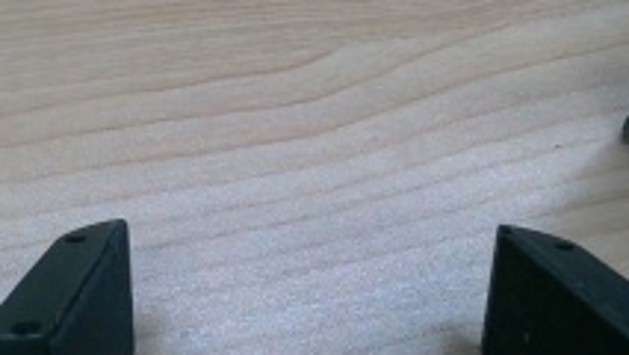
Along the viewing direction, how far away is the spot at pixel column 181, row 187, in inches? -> Around 4.8 in.
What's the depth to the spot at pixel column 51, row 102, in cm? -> About 13.0 cm from the camera.
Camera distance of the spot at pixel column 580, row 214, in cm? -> Looks like 12.7 cm.
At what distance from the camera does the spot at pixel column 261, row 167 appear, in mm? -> Depth: 126 mm.
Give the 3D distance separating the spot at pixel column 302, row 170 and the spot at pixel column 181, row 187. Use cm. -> ~2.4 cm
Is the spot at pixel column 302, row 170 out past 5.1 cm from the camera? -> Yes.
